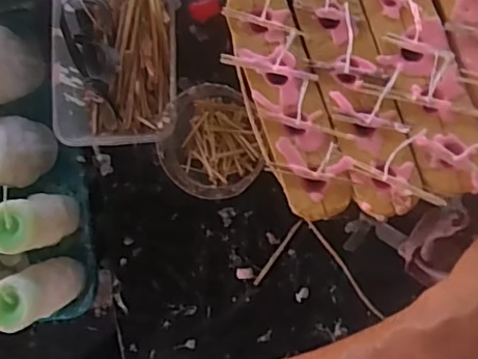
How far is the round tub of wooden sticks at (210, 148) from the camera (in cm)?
56.7
